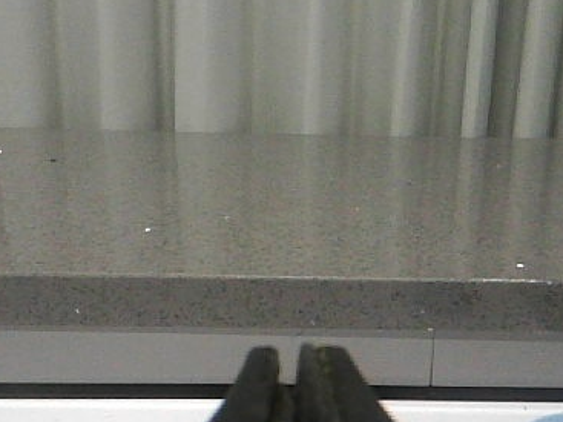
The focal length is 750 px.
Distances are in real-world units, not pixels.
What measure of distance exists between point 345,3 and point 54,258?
0.667 metres

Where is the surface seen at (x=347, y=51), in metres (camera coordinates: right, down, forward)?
(0.096, -0.232, 1.101)

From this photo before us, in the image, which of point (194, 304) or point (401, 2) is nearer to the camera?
point (194, 304)

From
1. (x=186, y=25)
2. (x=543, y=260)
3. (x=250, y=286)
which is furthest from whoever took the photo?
(x=186, y=25)

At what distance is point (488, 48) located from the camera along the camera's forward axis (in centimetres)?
109.5

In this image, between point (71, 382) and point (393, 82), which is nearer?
point (71, 382)

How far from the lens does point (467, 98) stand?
3.698 ft

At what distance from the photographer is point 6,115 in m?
1.126

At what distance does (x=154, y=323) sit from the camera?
541 millimetres

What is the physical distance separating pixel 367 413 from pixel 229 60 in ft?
3.341

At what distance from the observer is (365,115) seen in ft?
3.718

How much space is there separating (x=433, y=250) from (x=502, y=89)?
0.633 meters

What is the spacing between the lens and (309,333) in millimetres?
541

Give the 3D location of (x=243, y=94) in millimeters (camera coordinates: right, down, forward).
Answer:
(-56, -171, 1111)

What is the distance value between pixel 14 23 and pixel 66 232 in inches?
21.10

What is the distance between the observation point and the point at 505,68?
1131mm

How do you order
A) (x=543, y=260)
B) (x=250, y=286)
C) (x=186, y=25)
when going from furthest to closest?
1. (x=186, y=25)
2. (x=543, y=260)
3. (x=250, y=286)

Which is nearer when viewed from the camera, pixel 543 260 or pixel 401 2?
pixel 543 260

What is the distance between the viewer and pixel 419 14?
1.077 meters

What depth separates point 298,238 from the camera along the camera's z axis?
0.617m

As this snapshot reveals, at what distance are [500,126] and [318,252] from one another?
678 millimetres

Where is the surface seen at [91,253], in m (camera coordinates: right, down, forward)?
(-0.144, 0.033, 0.576)

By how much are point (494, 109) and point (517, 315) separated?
2.230 feet
